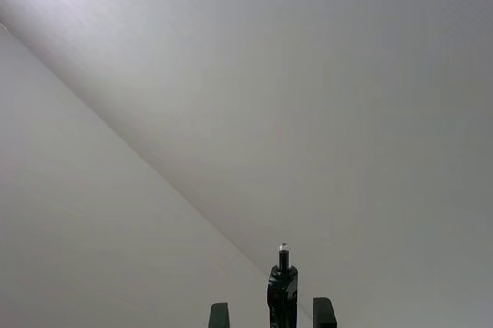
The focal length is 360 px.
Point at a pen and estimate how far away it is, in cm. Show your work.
Position in the image: (281, 323)
Edge pixels: (269, 314), (297, 314)
Size in the image = 297 - 269 = 28 px
Physical size ~ 1.3 cm
Depth = focal length * physical size / size in the image = 360 * 1.3 / 28 = 16.7 cm
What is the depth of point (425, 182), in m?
0.33
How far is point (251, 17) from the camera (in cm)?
32.8
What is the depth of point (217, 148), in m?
0.56
